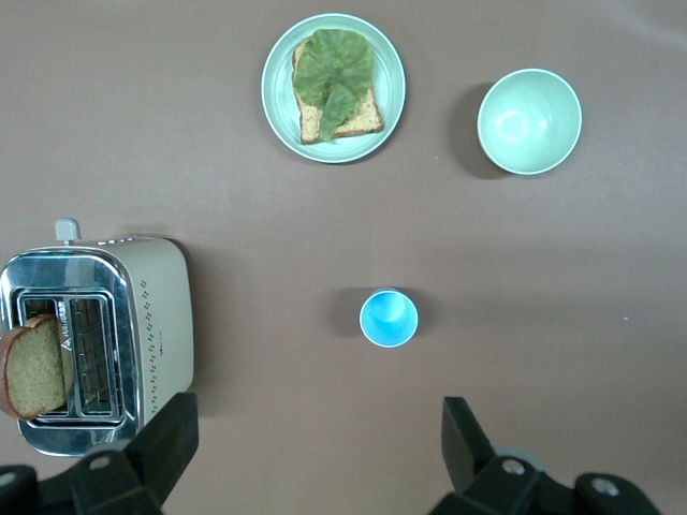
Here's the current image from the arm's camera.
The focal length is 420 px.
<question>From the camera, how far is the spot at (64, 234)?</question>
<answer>~0.500 m</answer>
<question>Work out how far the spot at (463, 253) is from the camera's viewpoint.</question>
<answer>~0.623 m</answer>
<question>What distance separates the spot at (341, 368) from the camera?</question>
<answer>~0.651 m</answer>
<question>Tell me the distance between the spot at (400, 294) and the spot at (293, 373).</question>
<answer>~0.220 m</answer>
